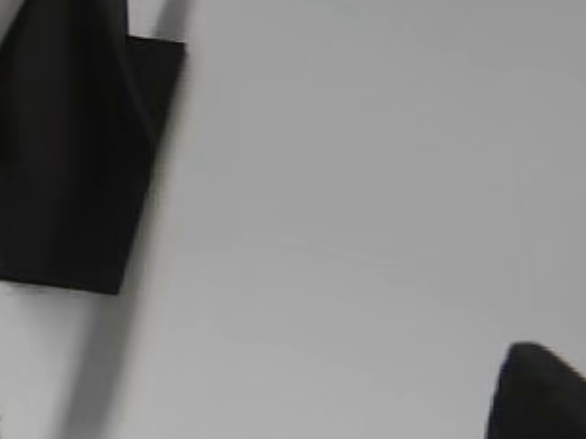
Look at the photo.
The surface at 500,58 appears at a camera distance of 50 cm.
In the real scene, the surface at 270,62 and the surface at 500,58 are separated by 12 cm, point to point.
The distance from the surface at 372,135 to the surface at 232,201 is 8 cm.
From where the picture was taken, the surface at 112,164 is about 42 cm away.
In camera coordinates, the surface at 232,201 has a depth of 42 cm.
In the real scene, the surface at 332,10 and the surface at 112,164 are separated by 16 cm, point to point.
